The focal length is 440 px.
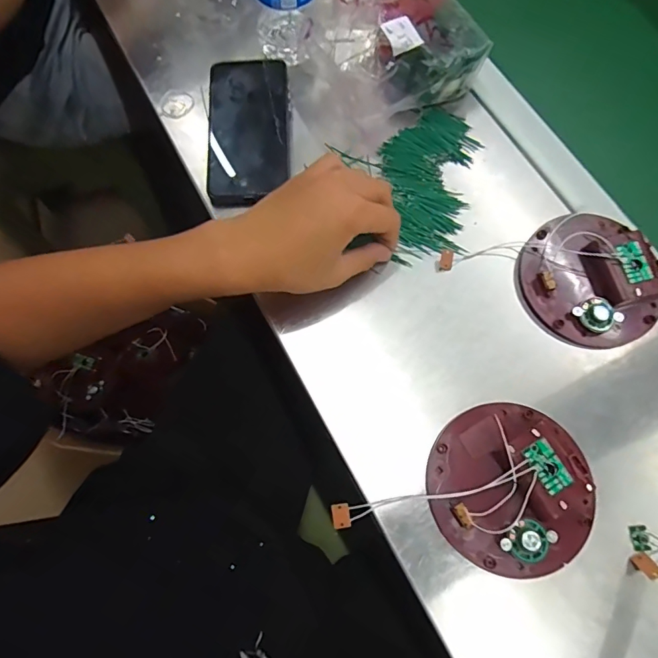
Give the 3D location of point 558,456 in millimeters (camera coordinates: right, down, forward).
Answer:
(169, 94, 324)

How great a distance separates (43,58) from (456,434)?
30.42 inches

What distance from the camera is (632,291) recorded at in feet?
1.211

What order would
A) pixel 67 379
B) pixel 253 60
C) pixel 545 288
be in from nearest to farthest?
pixel 545 288, pixel 253 60, pixel 67 379

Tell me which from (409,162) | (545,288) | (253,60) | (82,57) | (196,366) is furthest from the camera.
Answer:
(82,57)

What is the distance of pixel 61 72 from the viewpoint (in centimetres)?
66.6

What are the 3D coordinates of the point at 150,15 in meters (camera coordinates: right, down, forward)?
(-0.202, -0.356, 0.499)

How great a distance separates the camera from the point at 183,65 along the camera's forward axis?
0.468m

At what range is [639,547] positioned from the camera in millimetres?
324

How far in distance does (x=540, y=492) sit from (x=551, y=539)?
0.034 m

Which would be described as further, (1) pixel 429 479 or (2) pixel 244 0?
(2) pixel 244 0

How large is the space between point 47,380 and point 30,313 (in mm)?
529

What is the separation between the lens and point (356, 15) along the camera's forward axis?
447 millimetres

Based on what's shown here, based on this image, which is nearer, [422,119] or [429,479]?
[429,479]

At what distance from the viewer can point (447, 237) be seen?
1.330ft

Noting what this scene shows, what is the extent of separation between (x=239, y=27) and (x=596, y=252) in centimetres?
43.8

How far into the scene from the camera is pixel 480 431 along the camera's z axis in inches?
13.64

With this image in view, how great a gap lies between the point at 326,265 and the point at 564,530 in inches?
10.28

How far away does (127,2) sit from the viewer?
1.681 feet

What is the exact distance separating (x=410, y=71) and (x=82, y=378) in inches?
27.79

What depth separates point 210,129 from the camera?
0.430m

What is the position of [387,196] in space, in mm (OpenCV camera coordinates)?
(48, -107, 357)
